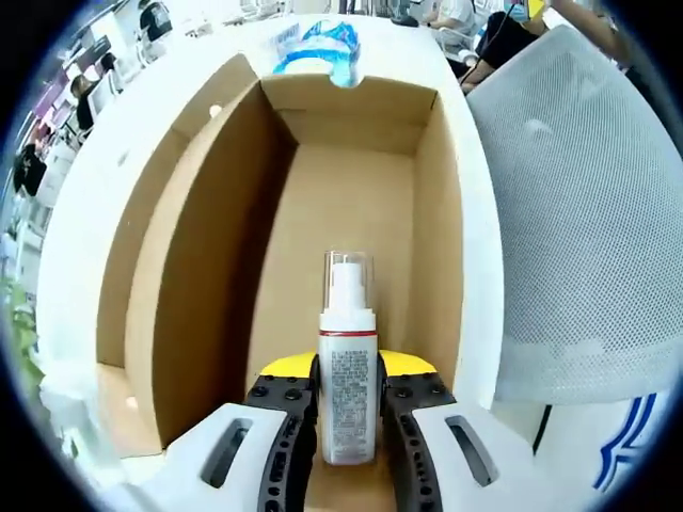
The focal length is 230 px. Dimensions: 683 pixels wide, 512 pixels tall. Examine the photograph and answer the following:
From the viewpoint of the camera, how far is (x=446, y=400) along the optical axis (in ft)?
0.20

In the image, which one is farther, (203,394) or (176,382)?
(203,394)

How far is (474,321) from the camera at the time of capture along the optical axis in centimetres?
18.1

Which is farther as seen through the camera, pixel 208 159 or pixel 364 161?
pixel 364 161

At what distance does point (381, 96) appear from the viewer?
0.506 feet

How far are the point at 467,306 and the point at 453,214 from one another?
0.362 ft

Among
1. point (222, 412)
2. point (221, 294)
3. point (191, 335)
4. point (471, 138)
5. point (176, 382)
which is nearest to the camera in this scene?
point (222, 412)

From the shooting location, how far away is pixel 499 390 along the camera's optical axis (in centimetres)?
15.9

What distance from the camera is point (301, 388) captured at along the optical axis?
0.243 ft

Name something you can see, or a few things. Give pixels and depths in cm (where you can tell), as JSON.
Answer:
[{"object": "grey mesh chair", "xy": [575, 203]}, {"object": "white spray bottle", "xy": [347, 330], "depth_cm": 9.9}, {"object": "brown cardboard shoe box", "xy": [352, 203], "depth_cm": 20.4}]

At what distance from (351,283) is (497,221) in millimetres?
201

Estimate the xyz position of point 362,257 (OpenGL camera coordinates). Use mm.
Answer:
(7, -2, -117)

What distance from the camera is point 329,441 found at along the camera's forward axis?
0.277 ft

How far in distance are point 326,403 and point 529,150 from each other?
1.052 feet

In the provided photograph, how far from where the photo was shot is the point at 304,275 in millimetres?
183

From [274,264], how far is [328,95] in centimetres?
15.2

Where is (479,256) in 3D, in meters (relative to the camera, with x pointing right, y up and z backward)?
(0.130, -0.003, -0.199)

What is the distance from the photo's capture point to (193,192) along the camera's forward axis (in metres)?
0.11
